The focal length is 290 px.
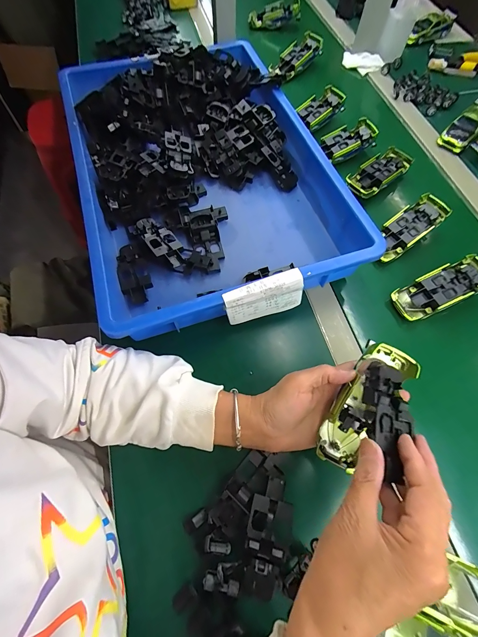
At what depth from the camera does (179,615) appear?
11.09 inches

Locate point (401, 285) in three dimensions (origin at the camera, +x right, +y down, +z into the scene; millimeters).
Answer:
(250, -51, 445)

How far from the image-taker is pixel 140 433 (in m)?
0.313

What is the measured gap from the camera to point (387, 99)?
2.131 feet

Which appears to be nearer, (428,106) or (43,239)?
(428,106)

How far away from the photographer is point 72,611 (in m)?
0.186

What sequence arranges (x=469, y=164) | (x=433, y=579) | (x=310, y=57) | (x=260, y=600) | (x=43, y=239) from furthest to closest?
(x=43, y=239)
(x=310, y=57)
(x=469, y=164)
(x=260, y=600)
(x=433, y=579)

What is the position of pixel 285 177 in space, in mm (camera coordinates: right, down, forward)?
(81, -244, 500)

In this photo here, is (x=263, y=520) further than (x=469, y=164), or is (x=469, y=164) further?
(x=469, y=164)

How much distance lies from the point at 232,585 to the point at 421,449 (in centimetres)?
22.2

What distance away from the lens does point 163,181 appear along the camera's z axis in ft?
1.538

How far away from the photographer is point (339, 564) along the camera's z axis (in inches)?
7.58

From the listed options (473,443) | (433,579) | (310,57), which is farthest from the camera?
(310,57)

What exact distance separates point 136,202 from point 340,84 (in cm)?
66.4

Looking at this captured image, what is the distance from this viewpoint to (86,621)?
0.607 feet

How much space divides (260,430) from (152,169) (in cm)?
42.2

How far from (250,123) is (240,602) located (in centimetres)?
64.9

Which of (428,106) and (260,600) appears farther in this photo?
(428,106)

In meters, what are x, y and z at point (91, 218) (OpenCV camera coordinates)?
(-0.198, -0.134, 0.386)

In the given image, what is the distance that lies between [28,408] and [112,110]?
48.0cm

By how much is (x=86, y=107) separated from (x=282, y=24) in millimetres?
645

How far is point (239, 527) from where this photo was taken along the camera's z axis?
0.299m

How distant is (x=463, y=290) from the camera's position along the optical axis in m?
0.403
